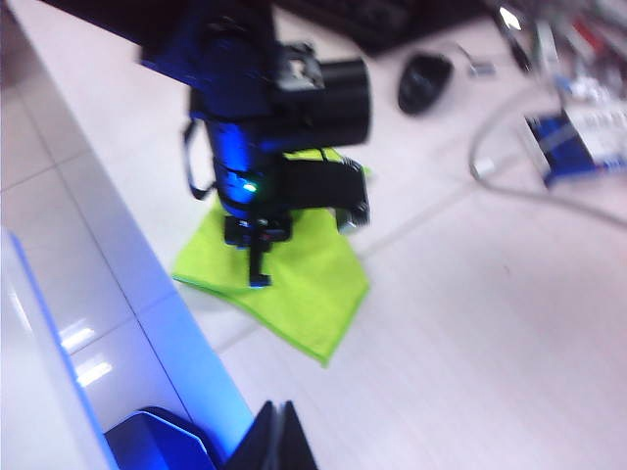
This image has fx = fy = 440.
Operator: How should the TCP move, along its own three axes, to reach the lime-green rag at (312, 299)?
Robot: 0.2 inches left / 8.0 inches down / 10.9 inches forward
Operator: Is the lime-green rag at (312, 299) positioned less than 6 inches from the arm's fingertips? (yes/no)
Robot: no
